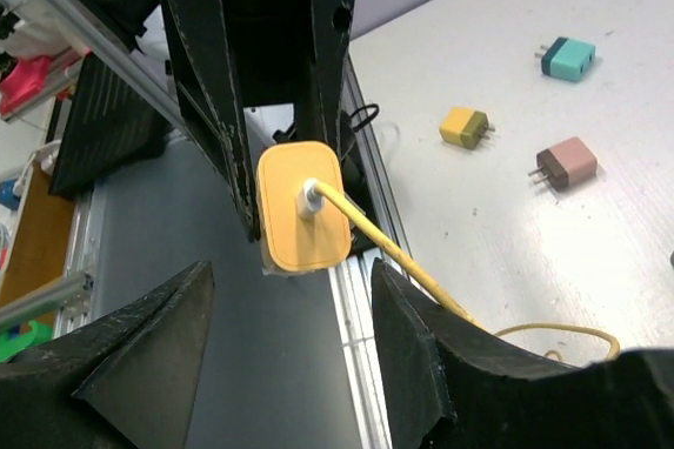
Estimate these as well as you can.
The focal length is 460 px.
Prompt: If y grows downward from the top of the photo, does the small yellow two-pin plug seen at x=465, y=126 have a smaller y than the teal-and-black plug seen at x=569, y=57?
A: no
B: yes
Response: A

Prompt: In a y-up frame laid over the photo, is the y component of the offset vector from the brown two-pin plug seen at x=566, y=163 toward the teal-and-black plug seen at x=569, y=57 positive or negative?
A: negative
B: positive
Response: B

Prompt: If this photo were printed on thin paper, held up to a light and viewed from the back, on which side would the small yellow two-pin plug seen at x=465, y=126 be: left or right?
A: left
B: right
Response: A

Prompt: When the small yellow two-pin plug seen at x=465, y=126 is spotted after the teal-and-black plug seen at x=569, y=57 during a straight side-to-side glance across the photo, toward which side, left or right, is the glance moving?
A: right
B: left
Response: B

